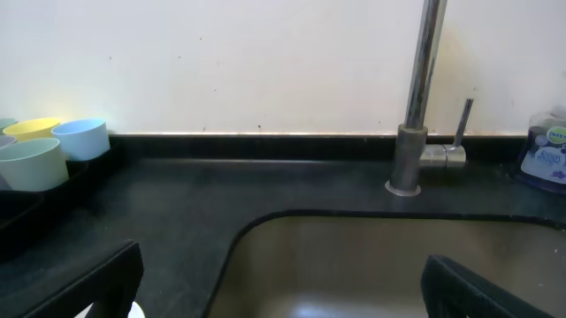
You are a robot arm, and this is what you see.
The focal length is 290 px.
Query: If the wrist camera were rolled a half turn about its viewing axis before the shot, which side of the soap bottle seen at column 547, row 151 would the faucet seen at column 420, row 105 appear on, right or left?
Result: right
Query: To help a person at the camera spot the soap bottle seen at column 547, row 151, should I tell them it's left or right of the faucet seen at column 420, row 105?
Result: right
